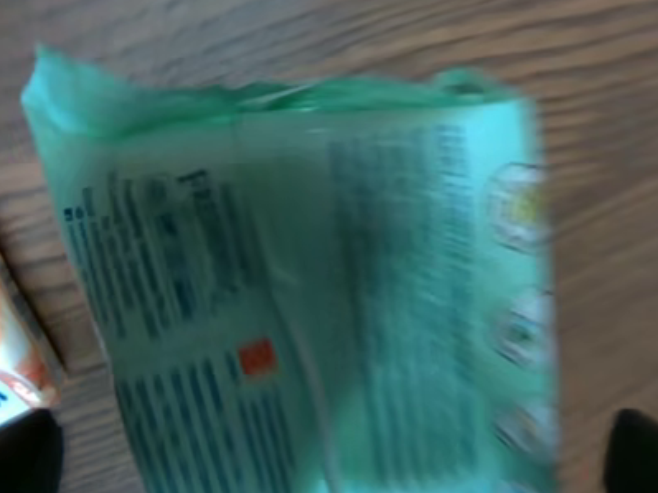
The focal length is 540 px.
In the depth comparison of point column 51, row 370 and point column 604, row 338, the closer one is point column 51, row 370.
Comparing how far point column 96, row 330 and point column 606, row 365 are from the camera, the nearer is point column 96, row 330.
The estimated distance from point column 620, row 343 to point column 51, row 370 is 0.217 meters.
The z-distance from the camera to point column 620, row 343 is 0.225 meters.
